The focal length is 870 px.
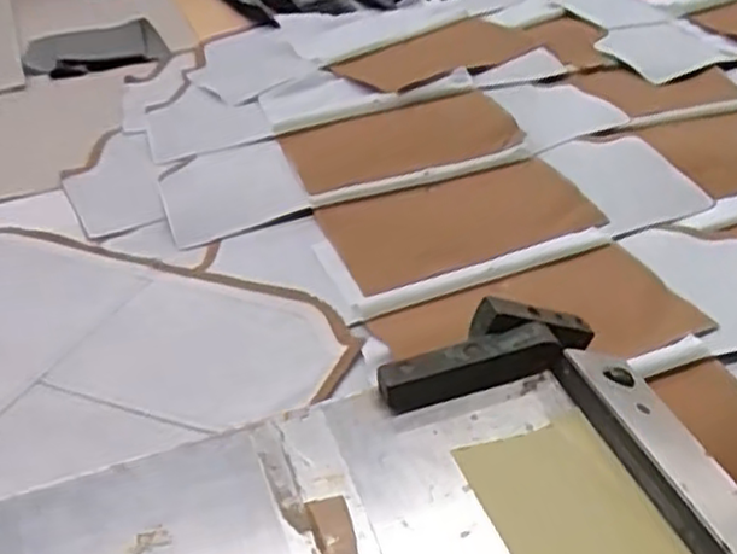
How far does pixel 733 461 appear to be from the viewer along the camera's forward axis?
0.47 m

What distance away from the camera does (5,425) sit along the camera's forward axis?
567mm

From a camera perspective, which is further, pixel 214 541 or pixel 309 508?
pixel 214 541

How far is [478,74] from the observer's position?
0.92m

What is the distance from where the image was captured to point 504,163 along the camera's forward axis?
771mm

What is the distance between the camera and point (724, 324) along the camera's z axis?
0.55 meters

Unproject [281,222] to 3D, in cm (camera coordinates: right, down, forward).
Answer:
(-7.0, -4.4, 72.4)

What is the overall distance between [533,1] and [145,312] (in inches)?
27.97

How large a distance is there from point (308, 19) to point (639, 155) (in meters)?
0.47

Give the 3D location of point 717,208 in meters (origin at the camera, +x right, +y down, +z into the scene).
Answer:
(0.286, -0.057, 0.694)

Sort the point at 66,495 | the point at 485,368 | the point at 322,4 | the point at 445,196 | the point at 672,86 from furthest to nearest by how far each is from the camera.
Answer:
the point at 322,4, the point at 672,86, the point at 445,196, the point at 66,495, the point at 485,368

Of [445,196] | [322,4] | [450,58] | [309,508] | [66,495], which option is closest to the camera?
[309,508]

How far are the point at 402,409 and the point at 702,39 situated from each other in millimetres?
798

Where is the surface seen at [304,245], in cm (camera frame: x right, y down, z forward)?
(-4.9, -2.4, 69.6)

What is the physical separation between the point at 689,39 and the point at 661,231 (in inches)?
16.75

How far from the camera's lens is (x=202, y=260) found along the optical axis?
69.6 centimetres

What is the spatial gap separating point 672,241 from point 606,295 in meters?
0.10

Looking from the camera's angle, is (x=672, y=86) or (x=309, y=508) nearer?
(x=309, y=508)

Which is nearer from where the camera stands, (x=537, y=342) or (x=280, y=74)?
(x=537, y=342)

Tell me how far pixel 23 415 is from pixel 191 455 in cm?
10.9

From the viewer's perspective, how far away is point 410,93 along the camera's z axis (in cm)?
87.4

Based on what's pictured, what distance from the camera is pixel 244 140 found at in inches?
33.07

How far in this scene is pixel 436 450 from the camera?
348 mm
